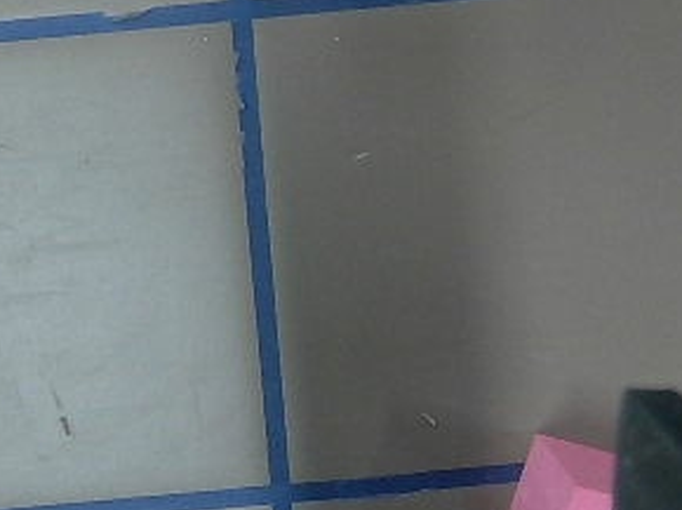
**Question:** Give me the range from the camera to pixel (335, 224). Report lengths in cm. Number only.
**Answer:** 52.6

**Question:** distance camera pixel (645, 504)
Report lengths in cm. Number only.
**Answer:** 14.4

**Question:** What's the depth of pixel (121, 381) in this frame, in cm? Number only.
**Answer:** 53.1

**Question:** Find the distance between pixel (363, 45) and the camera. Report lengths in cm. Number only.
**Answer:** 50.9

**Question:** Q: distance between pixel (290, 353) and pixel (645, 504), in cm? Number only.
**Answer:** 39.8

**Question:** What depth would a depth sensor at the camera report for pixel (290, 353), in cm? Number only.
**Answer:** 53.7

